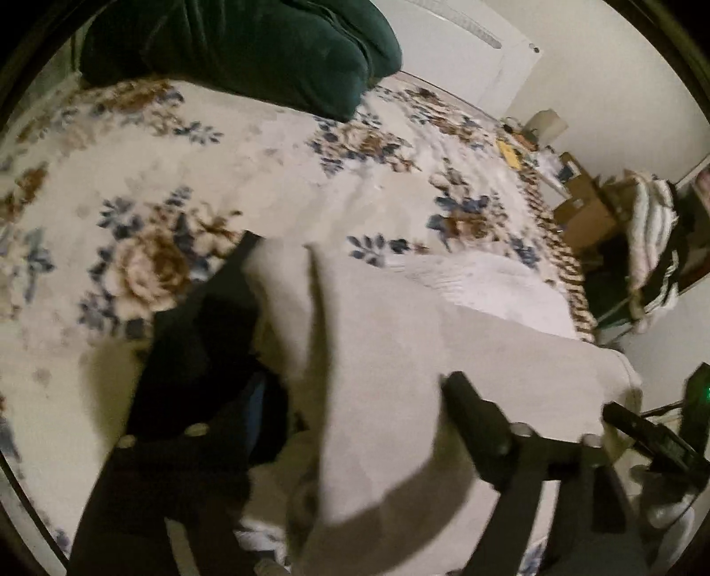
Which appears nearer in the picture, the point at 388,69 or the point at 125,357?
the point at 125,357

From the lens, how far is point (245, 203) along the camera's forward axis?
0.927 feet

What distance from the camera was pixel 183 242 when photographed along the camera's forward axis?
237mm

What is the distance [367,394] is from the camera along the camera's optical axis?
0.081 metres

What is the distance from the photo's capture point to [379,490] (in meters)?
0.068

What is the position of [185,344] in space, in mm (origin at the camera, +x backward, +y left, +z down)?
(-163, 120, 31)

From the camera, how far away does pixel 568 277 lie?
0.502 meters

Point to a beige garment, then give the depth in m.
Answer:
(391, 355), 0.092 m

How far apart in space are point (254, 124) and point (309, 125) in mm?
93

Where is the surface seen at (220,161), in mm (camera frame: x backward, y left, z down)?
(-292, 178, -183)

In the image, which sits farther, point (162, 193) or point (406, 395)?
point (162, 193)

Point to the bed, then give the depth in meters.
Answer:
(275, 177), 0.313 meters

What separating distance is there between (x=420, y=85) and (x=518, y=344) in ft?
3.186

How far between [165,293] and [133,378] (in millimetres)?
87

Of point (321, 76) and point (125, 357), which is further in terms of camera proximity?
point (321, 76)

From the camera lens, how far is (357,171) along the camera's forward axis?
37.6 cm

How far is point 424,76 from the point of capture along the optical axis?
0.771m

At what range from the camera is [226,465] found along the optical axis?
5.5 cm

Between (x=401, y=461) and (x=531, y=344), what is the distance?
123 millimetres
